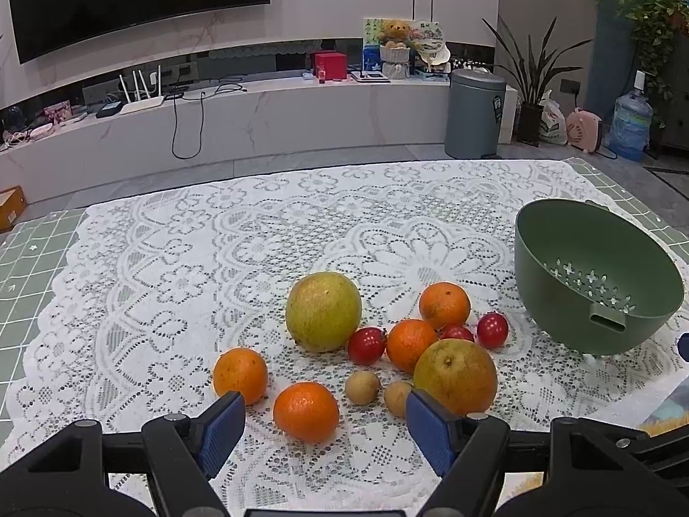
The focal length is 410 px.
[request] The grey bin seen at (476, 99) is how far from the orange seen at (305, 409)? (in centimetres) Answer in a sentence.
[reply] The distance is about 169.0cm.
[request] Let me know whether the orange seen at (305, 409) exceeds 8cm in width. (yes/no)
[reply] no
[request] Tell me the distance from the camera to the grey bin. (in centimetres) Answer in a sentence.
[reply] That's 151.6cm.
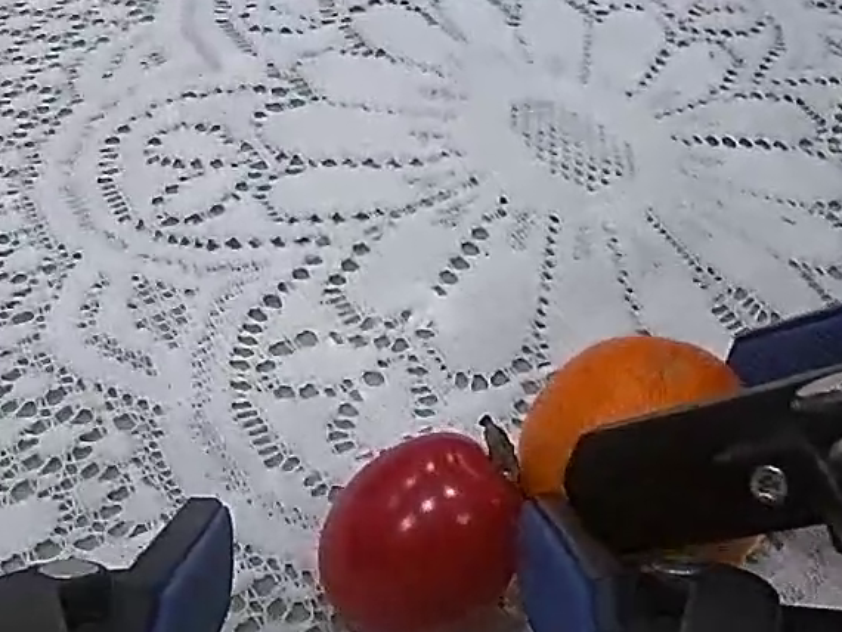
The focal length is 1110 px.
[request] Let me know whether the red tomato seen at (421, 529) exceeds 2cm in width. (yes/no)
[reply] yes
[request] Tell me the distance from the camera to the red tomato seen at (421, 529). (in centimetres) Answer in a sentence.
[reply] That's 16.1cm.
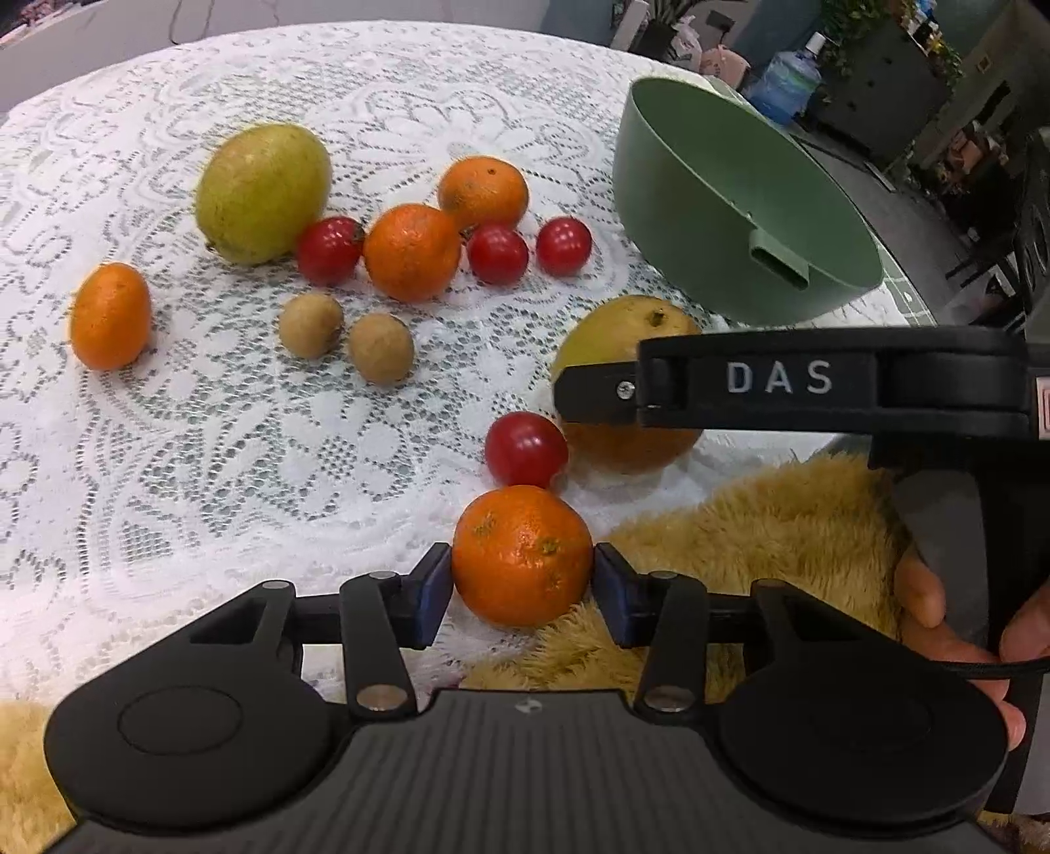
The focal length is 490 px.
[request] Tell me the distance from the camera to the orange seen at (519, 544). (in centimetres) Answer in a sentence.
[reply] That's 13.2cm.
